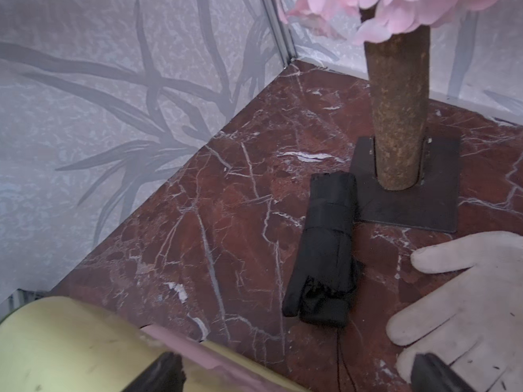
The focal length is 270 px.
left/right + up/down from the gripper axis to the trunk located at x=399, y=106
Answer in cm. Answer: 9.4 cm right, 5.7 cm up
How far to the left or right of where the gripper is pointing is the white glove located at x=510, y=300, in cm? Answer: 20.9 cm right
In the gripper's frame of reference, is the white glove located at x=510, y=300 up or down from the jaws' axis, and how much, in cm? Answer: 10.4 cm down
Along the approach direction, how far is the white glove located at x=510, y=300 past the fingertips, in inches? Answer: 5.5 in
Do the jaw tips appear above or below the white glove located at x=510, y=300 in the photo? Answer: below
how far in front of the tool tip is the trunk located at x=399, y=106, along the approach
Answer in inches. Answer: 8.0 in
